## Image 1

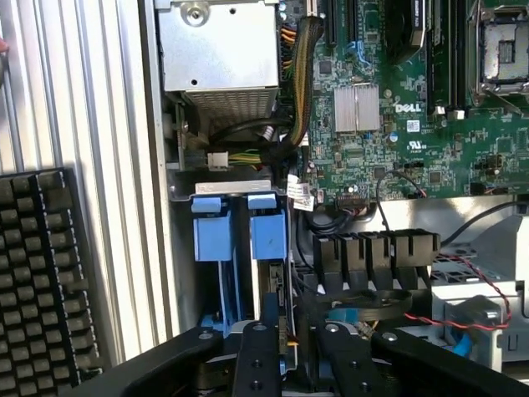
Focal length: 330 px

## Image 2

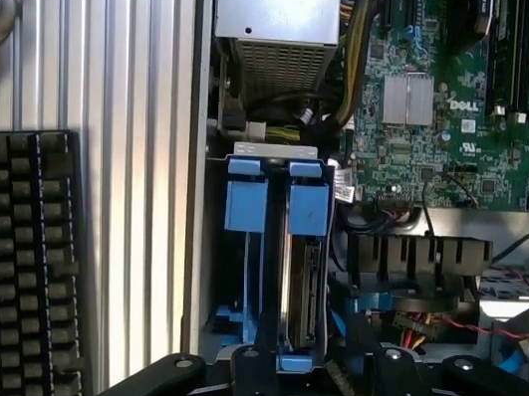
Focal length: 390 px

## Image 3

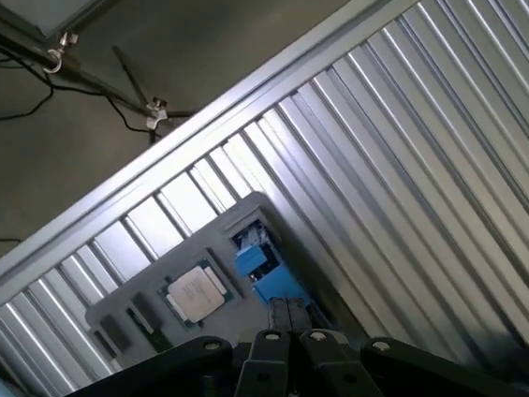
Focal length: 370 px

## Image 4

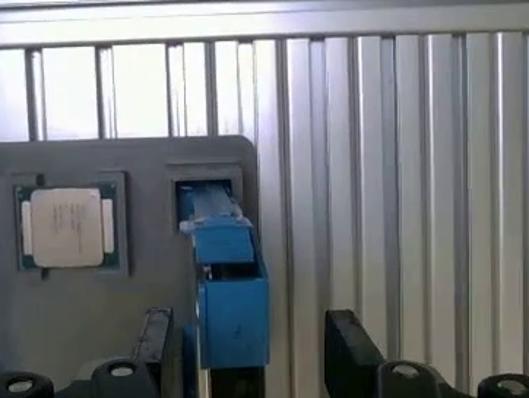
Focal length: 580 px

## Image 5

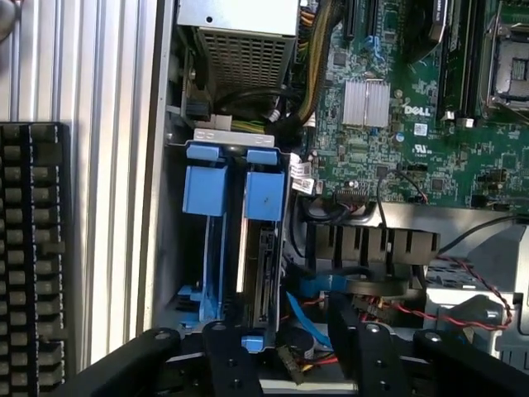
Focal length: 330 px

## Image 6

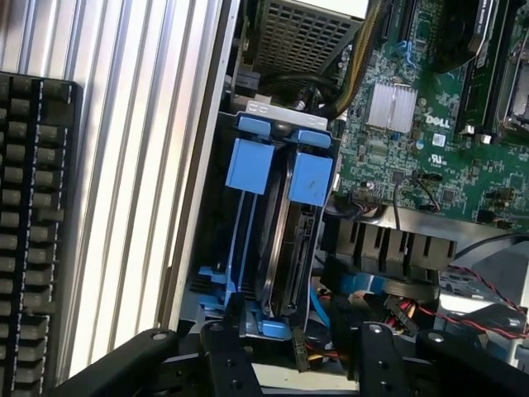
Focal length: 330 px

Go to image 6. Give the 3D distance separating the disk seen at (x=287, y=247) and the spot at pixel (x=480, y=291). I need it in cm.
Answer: 21.1
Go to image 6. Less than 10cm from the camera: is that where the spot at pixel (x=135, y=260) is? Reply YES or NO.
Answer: NO
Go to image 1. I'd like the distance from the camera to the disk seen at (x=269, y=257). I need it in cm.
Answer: 19.9
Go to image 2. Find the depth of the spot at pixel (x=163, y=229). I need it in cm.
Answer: 37.3
